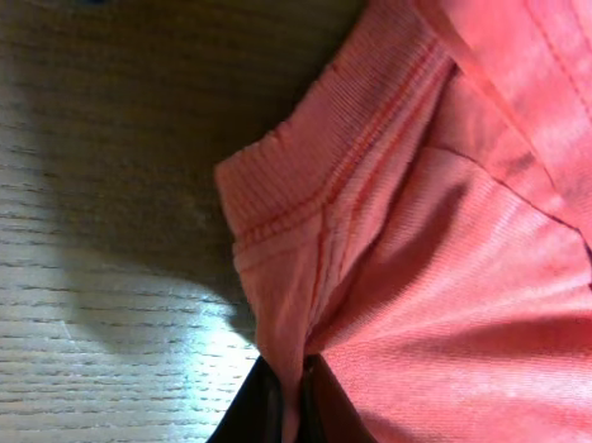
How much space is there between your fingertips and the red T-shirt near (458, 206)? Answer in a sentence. The Euclidean distance from the gripper fingertips to the red T-shirt is 57 millimetres.
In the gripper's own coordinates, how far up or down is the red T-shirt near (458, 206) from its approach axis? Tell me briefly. The gripper should go 33 millimetres up.
